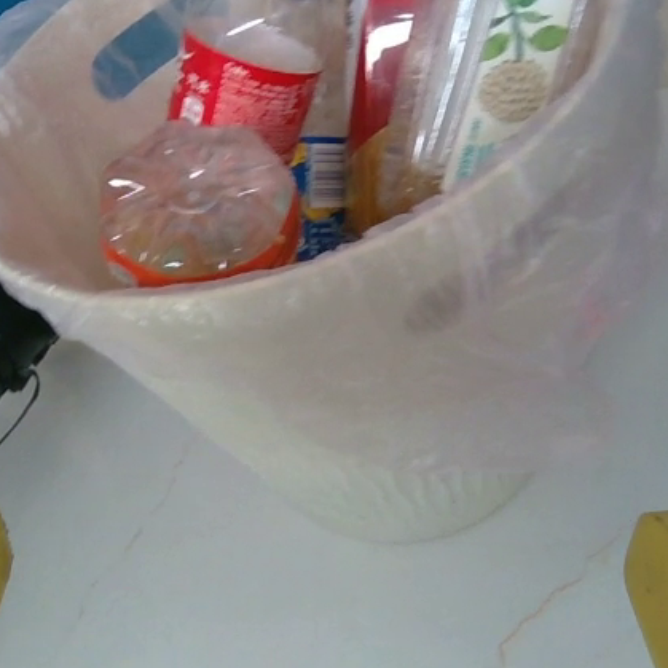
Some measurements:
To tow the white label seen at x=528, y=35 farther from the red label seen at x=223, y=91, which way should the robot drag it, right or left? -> Right.
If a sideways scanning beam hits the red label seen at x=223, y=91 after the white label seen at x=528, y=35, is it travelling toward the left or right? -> Left.
